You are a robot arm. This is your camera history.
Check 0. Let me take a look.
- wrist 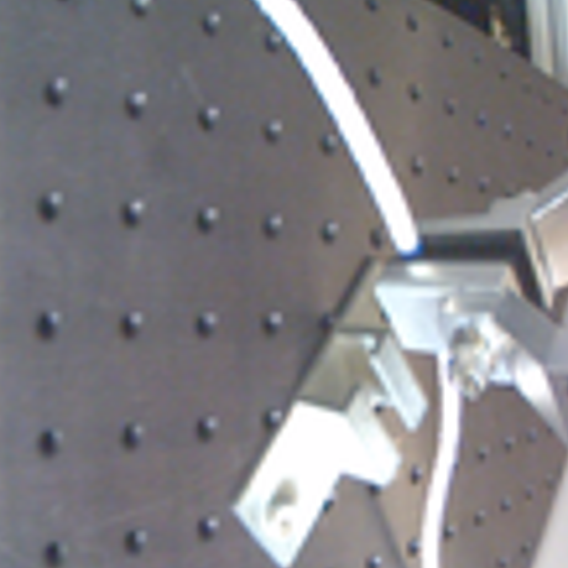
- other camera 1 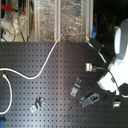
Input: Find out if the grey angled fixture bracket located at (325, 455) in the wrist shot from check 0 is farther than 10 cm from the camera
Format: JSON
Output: {"estimate": true}
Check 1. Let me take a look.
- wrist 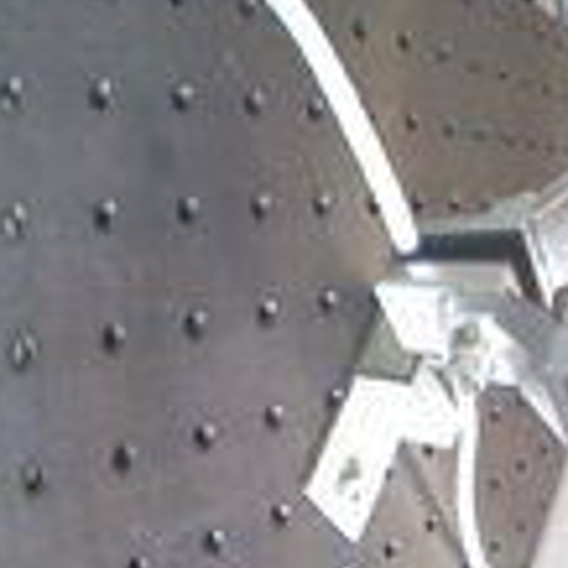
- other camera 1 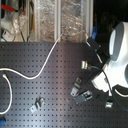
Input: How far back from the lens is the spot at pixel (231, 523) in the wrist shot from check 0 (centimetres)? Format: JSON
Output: {"estimate_cm": 17.3}
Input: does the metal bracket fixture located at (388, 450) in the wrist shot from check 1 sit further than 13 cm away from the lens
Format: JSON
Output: {"estimate": true}
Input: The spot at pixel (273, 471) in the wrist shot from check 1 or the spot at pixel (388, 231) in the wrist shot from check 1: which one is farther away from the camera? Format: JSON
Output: {"estimate": "spot at pixel (388, 231) in the wrist shot from check 1"}
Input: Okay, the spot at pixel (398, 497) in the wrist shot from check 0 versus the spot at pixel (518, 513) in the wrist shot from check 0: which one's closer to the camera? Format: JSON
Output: {"estimate": "spot at pixel (398, 497) in the wrist shot from check 0"}
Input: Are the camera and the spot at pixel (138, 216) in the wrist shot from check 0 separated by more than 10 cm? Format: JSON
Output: {"estimate": true}
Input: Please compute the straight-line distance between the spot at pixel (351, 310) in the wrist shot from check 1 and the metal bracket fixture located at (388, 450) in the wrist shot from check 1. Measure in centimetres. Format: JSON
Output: {"estimate_cm": 4.2}
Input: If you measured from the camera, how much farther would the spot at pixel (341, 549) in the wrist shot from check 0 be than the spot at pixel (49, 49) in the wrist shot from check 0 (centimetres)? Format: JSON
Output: {"estimate_cm": 5.7}
